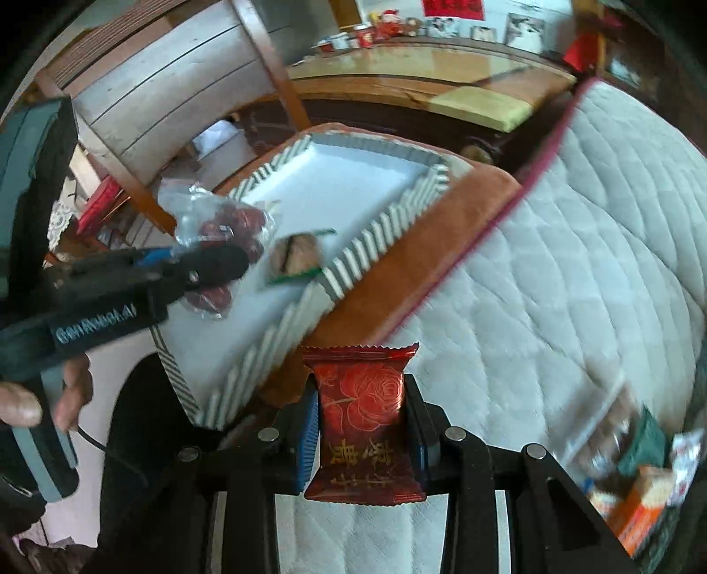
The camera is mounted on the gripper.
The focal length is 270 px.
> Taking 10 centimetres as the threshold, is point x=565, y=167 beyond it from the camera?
yes
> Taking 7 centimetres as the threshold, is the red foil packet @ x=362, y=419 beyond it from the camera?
yes
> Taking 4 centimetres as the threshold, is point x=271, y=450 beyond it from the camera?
yes
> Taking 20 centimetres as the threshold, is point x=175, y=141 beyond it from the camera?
yes
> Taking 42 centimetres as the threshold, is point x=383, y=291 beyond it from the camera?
no
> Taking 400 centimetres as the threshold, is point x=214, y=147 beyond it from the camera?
no
